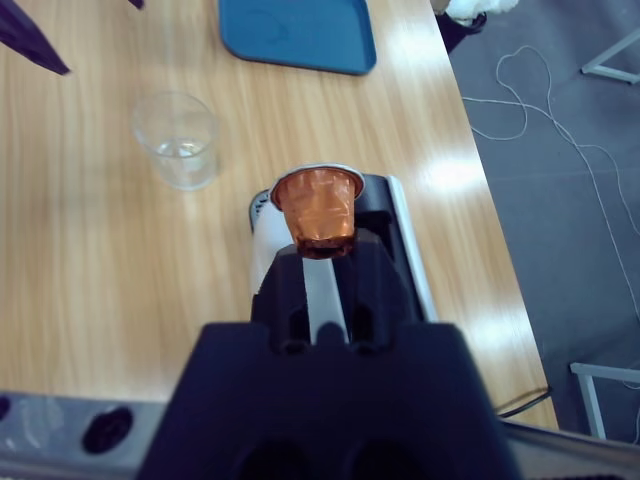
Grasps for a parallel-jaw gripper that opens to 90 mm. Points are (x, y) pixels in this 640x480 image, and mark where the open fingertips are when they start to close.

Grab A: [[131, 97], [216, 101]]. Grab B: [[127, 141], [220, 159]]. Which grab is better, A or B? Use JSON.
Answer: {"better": "B", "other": "slips"}

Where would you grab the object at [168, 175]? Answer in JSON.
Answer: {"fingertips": [[130, 141], [218, 125]]}

